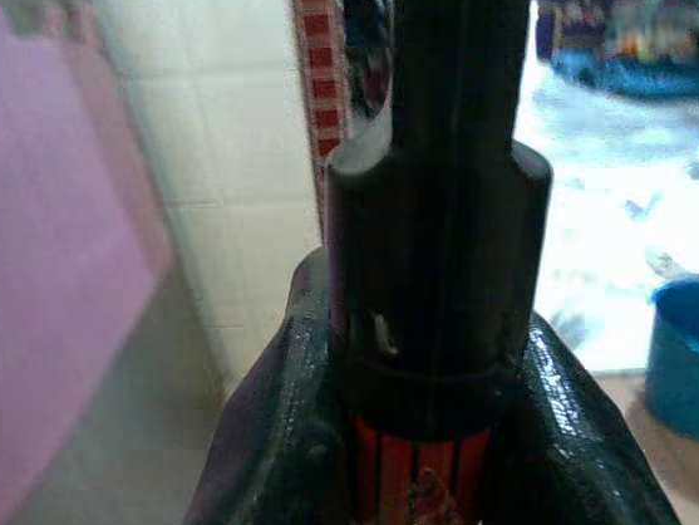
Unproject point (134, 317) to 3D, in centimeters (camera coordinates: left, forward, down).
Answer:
(30.2, 72.8, 7.8)

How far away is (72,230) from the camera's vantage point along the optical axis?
60.5 centimetres

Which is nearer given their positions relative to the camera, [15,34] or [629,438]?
[629,438]

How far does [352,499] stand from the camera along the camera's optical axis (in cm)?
6.6

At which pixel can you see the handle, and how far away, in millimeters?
(421,475), 61 millimeters

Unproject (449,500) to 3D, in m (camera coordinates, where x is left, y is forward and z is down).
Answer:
(-0.013, 0.064, 0.030)

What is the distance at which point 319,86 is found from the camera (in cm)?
84.7

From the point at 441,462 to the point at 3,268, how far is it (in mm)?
552

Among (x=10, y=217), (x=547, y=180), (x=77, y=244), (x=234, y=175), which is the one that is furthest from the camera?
(x=234, y=175)

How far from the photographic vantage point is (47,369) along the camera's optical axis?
21.15 inches

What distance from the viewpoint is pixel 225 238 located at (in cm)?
100.0

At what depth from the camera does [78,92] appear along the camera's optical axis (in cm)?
65.5

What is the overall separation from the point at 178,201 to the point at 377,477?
97.3 cm

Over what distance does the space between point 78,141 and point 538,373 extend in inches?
27.49

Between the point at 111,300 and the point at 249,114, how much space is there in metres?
0.393

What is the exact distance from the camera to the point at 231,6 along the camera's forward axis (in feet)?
2.638

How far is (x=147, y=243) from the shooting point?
796 millimetres

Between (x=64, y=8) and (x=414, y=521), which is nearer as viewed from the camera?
(x=414, y=521)
